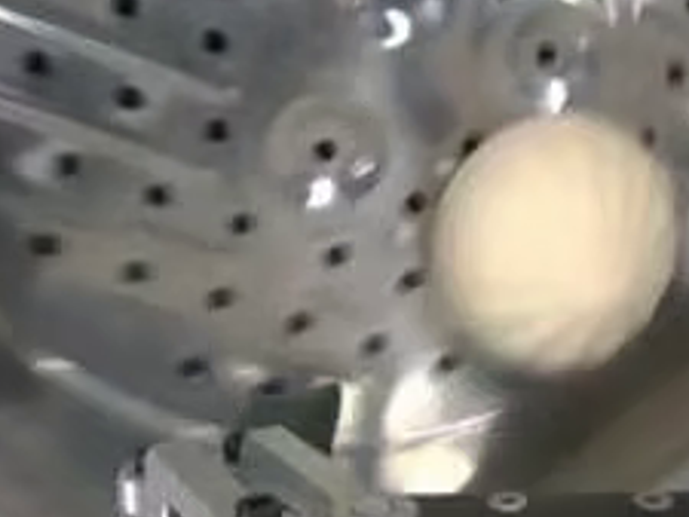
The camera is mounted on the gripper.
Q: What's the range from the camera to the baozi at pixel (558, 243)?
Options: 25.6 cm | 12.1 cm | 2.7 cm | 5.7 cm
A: 25.6 cm
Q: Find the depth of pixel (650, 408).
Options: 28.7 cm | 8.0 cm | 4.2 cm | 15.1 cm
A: 28.7 cm
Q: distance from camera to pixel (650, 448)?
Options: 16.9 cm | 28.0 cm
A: 28.0 cm
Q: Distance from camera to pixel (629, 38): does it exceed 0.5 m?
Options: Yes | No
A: No
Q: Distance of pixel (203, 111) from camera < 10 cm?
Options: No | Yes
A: No
